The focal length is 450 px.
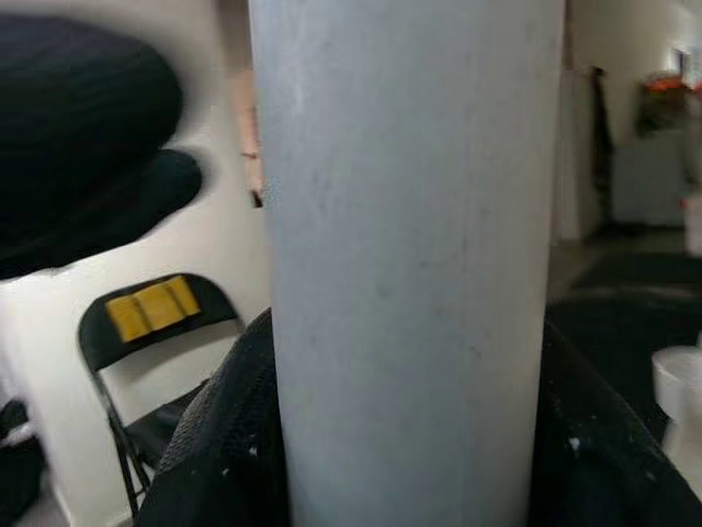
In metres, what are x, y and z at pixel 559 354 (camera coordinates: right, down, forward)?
(0.032, 0.015, 0.067)

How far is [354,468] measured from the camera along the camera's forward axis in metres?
0.055

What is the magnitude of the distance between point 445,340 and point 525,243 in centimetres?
1.6

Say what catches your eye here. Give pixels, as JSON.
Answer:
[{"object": "folding chair", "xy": [101, 337]}]

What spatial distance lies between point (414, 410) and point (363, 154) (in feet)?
0.101

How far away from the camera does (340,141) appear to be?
51 mm

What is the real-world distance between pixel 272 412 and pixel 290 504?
1.4cm

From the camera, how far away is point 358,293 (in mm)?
52

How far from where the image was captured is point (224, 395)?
6.3 cm

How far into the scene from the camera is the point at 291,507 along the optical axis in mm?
62

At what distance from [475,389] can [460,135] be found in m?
0.030

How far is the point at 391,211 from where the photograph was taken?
51 mm

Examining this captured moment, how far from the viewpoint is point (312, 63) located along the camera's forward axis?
0.167 feet

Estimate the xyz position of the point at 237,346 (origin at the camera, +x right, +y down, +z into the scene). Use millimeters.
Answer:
(-19, 15, 73)

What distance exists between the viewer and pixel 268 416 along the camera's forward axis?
6.0cm
